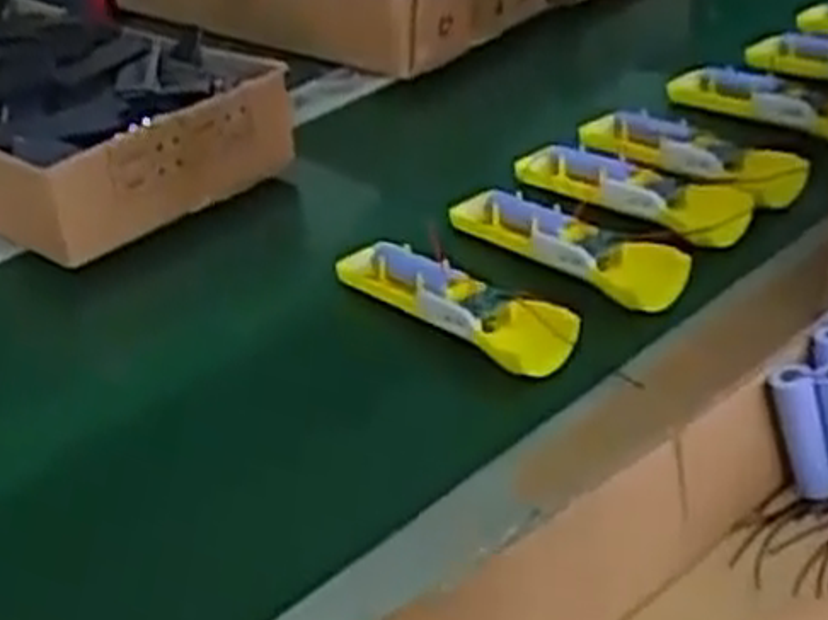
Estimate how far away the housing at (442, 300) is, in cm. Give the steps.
Edge pixels: (336, 262), (571, 356)
Actual size ≈ 15.0 cm
Apparent size = √((571 − 336)² + (356 − 262)²) = 253 px
Focal length ≈ 1260 px
Depth = focal length × actual size ÷ apparent size = 1260 × 15.0 ÷ 253 = 74.7 cm
